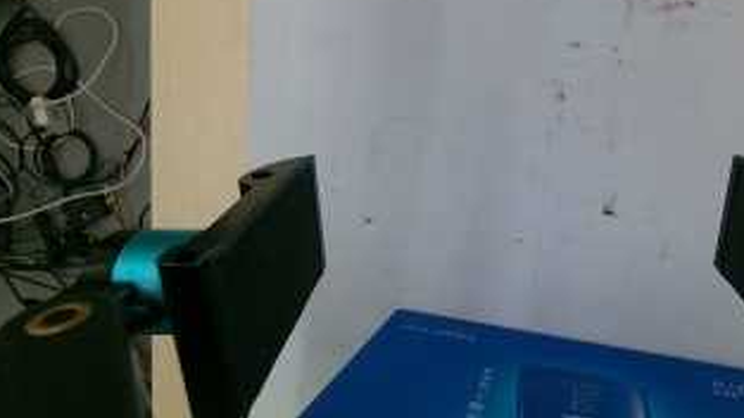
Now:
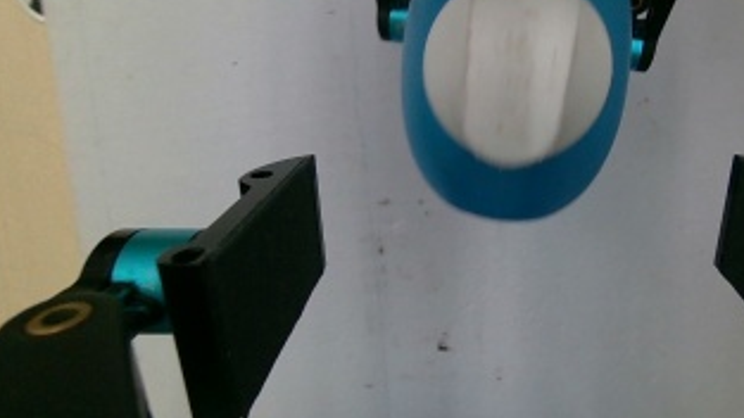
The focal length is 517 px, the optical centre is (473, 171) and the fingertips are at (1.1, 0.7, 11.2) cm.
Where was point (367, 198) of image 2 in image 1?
[557, 37]
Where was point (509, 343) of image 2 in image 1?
[684, 217]
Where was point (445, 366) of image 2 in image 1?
[607, 233]
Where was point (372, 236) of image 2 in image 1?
[554, 79]
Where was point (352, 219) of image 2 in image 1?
[536, 59]
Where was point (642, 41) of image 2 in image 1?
out of view
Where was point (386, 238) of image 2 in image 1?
[569, 84]
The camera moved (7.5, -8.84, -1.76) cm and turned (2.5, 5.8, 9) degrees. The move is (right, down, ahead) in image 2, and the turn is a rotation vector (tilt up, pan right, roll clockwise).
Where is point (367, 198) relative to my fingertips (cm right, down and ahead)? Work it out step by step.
Match in image 1: (557, 37)
Lens distortion: small
With the camera's turn undone = (557, 37) rotated by (-2.5, -5.8, -9) degrees = (484, 55)
Shift in y = 55 - 198 = -143 px
Pixels from centre = 55 - 171 = -116 px
Depth = (focal length · move down - pixels from centre · move ahead) / shift = (517 · (-8.84) - (-116) · (-1.76)) / (-143) = (-4570.28 - 204.16) / (-143) = -4774.44 / (-143) = 33.4 cm
Right of the camera = (x - centre x) · depth / focal length = (367 - 473) · 33.4 / 517 = -6.8 cm
Down from the camera = (y - centre y) · depth / focal length = (198 - 171) · 33.4 / 517 = 1.7 cm
Offset = (right, down, depth) - fingertips = (-6.8, 1.7, 33.4) - (1.1, 0.7, 11.2) = (-7.9, 1.0, 22.2) cm
Between the fingers? no
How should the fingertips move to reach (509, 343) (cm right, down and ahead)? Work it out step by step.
Match in image 1: (684, 217)
Lens distortion: small
With the camera's turn undone = (684, 217) rotated by (-2.5, -5.8, -9) degrees = (632, 209)
Shift in y = 209 - 343 = -134 px
Pixels from centre = 209 - 171 = 38 px
Depth = (focal length · move down - pixels from centre · move ahead) / shift = (517 · (-8.84) - 38 · (-1.76)) / (-134) = (-4570.28 - (-66.88)) / (-134) = -4503.4 / (-134) = 33.6 cm
Right of the camera = (x - centre x) · depth / focal length = (509 - 473) · 33.6 / 517 = 2.3 cm
Down from the camera = (y - centre y) · depth / focal length = (343 - 171) · 33.6 / 517 = 11.2 cm
Offset = (right, down, depth) - fingertips = (2.3, 11.2, 33.6) - (1.1, 0.7, 11.2) = (1.2, 10.5, 22.4) cm
Between the fingers? no
